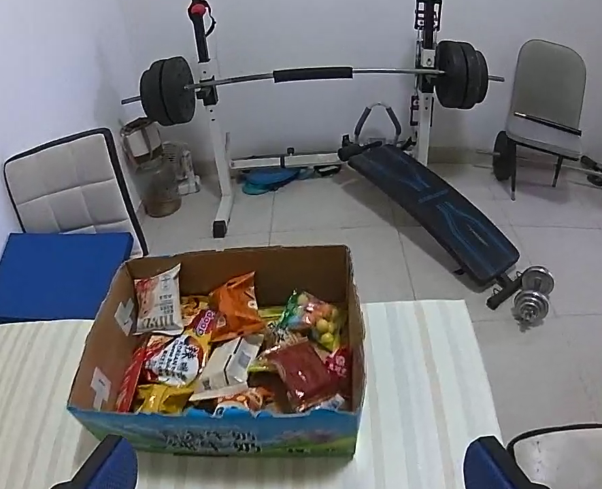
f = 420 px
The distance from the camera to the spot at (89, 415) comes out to 39.3 centimeters.
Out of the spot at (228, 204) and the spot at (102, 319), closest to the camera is the spot at (102, 319).
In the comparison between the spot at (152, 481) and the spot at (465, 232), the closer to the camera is the spot at (152, 481).
